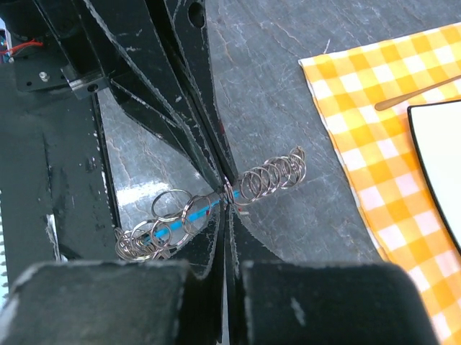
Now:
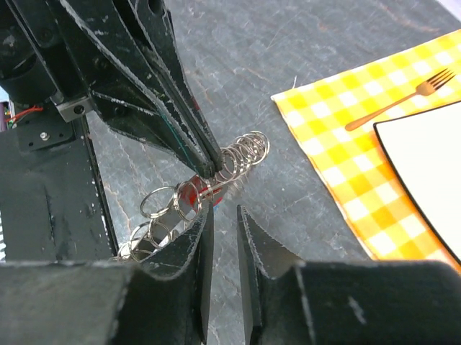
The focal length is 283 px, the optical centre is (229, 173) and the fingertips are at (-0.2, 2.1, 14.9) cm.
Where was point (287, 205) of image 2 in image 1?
[299, 184]
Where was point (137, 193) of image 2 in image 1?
[141, 152]
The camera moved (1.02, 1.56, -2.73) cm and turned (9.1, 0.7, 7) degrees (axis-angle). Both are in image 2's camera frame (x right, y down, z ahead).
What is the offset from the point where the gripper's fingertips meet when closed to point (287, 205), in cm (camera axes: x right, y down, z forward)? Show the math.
In image 1: (299, 184)
Lens distortion: small
With the camera's turn undone = (299, 184) rotated by (-9.1, -0.7, -7) degrees = (300, 221)
Parallax in y = 221 - 205 = 16 px
Pixels from centre = 221 - 173 = 48 px
Depth = (focal length × move down - pixels from centre × move ahead) / parallax = (283 × 1.56 - 48 × (-2.73)) / 16 = (441.48 - (-131.04)) / 16 = 572.52 / 16 = 35.8 cm
Right of the camera = (x - centre x) × depth / focal length = (287 - 229) × 35.8 / 283 = 7.3 cm
Down from the camera = (y - centre y) × depth / focal length = (205 - 173) × 35.8 / 283 = 4.0 cm
Offset = (right, down, depth) - fingertips = (7.3, 4.0, 35.8) - (-0.2, 2.1, 14.9) = (7.5, 1.9, 20.9) cm
Would the fingertips close on that exact spot? no
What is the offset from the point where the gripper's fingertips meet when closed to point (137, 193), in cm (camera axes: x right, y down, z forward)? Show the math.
In image 1: (141, 152)
Lens distortion: small
With the camera's turn undone = (141, 152) rotated by (-9.1, -0.7, -7) degrees = (138, 208)
Parallax in y = 208 - 193 = 15 px
Pixels from centre = 208 - 173 = 35 px
Depth = (focal length × move down - pixels from centre × move ahead) / parallax = (283 × 1.56 - 35 × (-2.73)) / 15 = (441.48 - (-95.55)) / 15 = 537.03 / 15 = 35.8 cm
Right of the camera = (x - centre x) × depth / focal length = (137 - 229) × 35.8 / 283 = -11.6 cm
Down from the camera = (y - centre y) × depth / focal length = (193 - 173) × 35.8 / 283 = 2.5 cm
Offset = (right, down, depth) - fingertips = (-11.6, 2.5, 35.8) - (-0.2, 2.1, 14.9) = (-11.4, 0.4, 20.9) cm
Would the fingertips close on that exact spot? no
